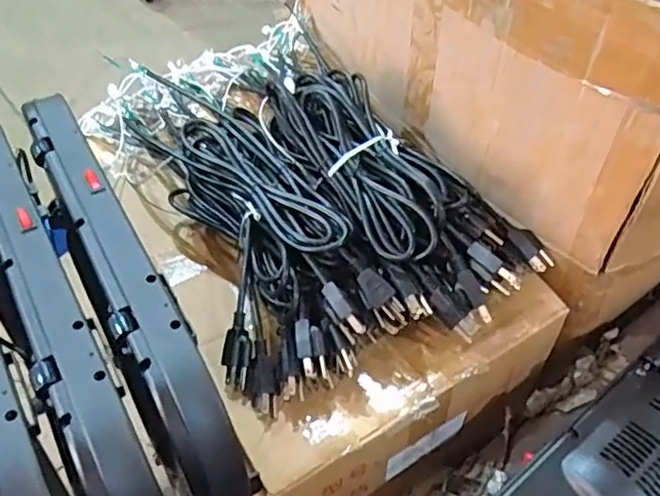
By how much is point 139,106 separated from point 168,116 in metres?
0.038

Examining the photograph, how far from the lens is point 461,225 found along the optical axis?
0.590m

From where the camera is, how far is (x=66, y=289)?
494mm

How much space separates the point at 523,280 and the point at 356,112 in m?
0.245

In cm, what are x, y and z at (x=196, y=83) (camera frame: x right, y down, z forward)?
(-18.1, -22.3, 83.4)

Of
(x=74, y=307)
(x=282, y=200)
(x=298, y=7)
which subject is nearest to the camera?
(x=74, y=307)

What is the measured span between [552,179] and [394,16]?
250mm

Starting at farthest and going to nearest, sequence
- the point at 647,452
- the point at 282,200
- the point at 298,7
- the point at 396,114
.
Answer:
the point at 298,7, the point at 396,114, the point at 282,200, the point at 647,452

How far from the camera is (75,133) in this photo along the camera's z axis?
60.1 cm

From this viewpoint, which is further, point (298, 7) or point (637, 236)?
point (298, 7)

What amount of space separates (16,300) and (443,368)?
37.2 cm

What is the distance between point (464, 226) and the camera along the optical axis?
1.937ft

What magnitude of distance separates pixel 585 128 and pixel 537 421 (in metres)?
0.295

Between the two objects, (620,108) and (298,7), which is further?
(298,7)

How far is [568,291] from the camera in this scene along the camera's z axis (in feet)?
2.137

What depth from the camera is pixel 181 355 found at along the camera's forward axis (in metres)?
0.454

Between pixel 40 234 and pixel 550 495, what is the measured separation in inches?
19.23

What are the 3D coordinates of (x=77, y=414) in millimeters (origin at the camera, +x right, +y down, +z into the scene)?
(-175, 115, 425)

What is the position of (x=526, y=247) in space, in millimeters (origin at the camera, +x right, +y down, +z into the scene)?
(197, -1, 618)

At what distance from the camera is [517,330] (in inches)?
23.39

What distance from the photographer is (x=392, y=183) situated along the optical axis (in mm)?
605

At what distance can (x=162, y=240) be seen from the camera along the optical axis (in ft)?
2.207
